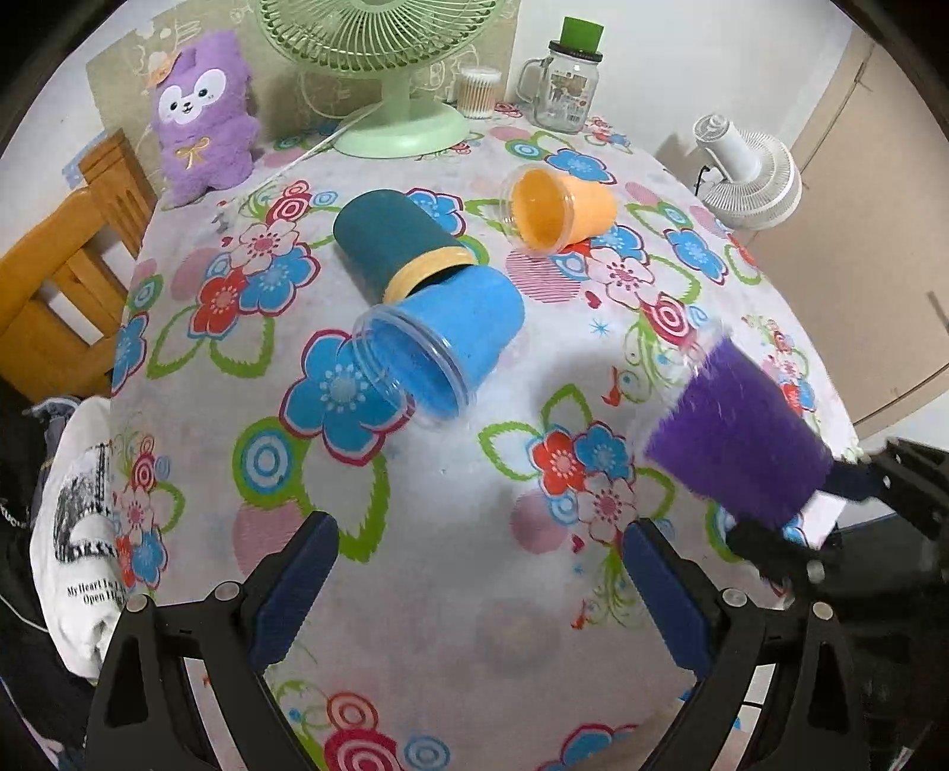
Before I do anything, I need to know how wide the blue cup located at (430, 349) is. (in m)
0.064 meters
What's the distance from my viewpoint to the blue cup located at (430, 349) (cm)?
15.4 centimeters
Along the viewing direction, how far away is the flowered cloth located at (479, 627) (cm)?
17.4 centimeters
